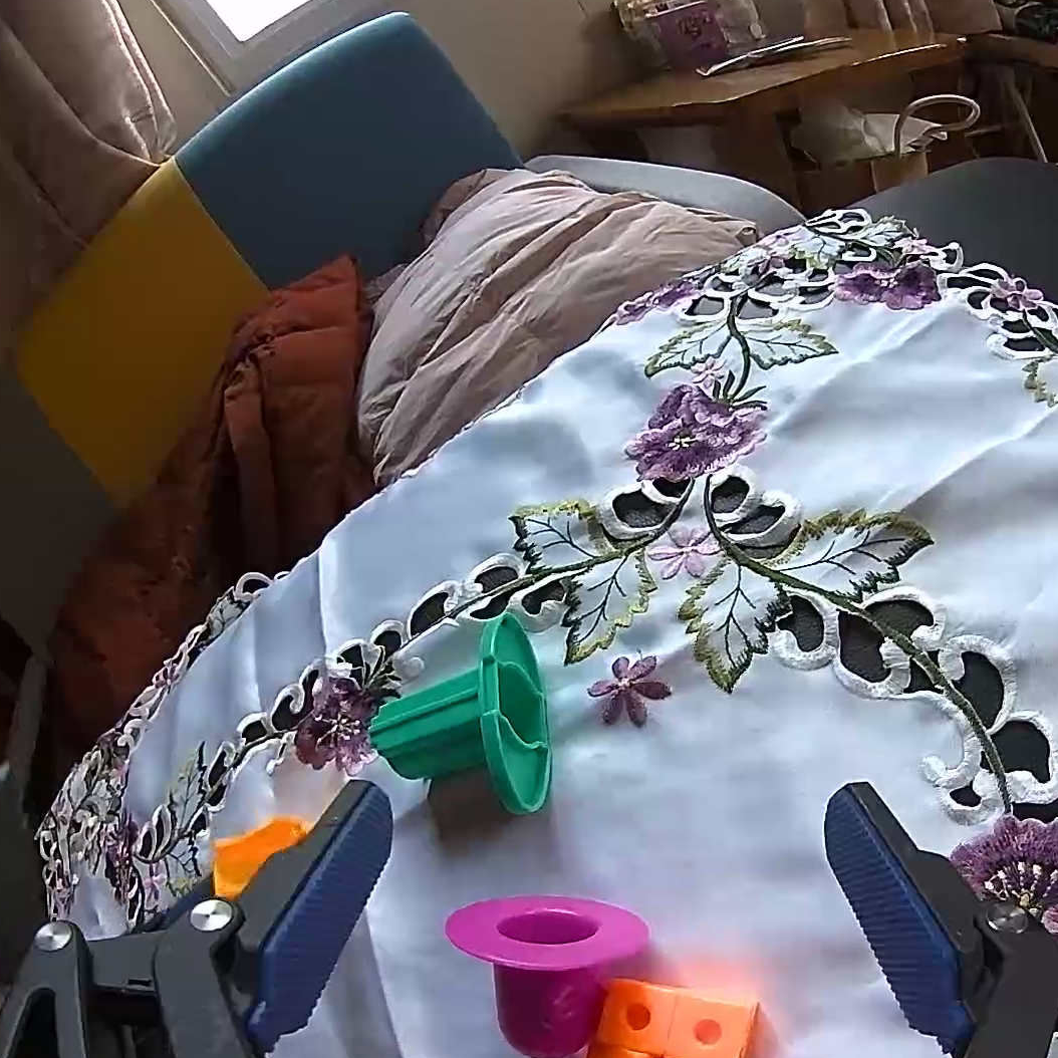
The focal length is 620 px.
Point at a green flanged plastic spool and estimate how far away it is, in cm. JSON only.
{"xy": [486, 718], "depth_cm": 19.4}
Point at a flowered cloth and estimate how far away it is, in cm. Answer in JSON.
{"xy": [848, 509], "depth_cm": 21.8}
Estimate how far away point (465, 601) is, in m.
0.28
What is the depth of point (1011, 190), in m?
0.29
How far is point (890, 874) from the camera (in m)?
0.08
